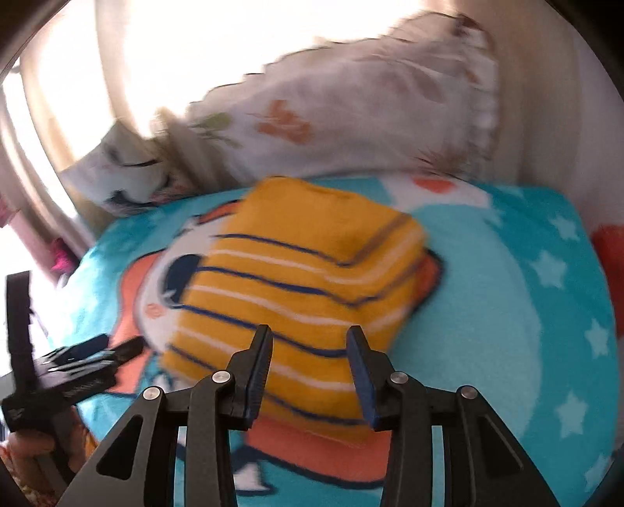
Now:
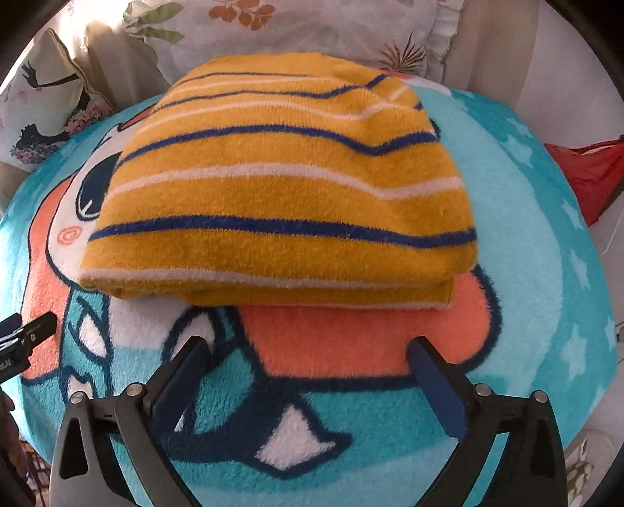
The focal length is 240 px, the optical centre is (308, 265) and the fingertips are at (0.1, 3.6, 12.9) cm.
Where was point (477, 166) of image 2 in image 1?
[483, 309]
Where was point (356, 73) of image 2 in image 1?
[353, 236]
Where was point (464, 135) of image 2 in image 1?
[478, 269]
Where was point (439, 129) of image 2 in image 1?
[448, 270]
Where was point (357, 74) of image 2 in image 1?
[354, 238]
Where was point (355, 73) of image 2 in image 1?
[353, 237]
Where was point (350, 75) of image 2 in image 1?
[347, 241]
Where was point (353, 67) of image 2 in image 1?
[357, 225]
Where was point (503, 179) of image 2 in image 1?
[509, 321]
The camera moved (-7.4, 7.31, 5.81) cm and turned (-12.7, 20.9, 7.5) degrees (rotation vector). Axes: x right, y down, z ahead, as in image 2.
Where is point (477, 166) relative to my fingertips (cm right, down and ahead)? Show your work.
In image 1: (483, 309)
Lens distortion: too large to triangulate
Depth ≈ 15.7 cm
Right of the camera ≈ 14.7 cm
Down from the camera ≈ -8.6 cm
From the fingertips = (right, down, depth) - fingertips = (14.7, -8.6, 15.7) - (0.1, 3.6, 12.9) = (14.6, -12.2, 2.8) cm
Between the fingers? no
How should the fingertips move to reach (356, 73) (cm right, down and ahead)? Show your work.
In image 1: (353, 236)
Lens distortion: too large to triangulate
Depth ≈ 13.8 cm
Right of the camera ≈ 3.7 cm
Down from the camera ≈ -14.8 cm
From the fingertips = (right, down, depth) - fingertips = (3.7, -14.8, 13.8) - (0.1, 3.6, 12.9) = (3.6, -18.4, 0.9) cm
Between the fingers? no
